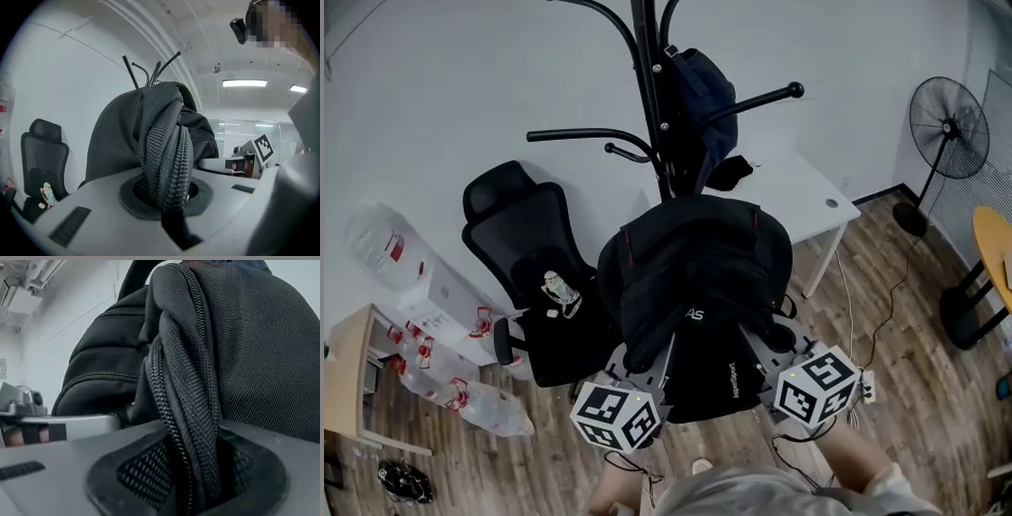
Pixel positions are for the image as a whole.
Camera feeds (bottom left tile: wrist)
the surface at x=52, y=380 distance from viewpoint	270 centimeters
more remote of the surface at x=100, y=284 and the surface at x=52, y=330	The surface at x=52, y=330
the surface at x=82, y=274 distance from viewpoint	191 centimeters
the surface at x=110, y=319 distance from the surface at x=100, y=284	198 centimeters
farther from viewpoint the surface at x=110, y=319 vs the surface at x=56, y=355	The surface at x=56, y=355
the surface at x=59, y=330 distance from viewpoint	238 centimeters
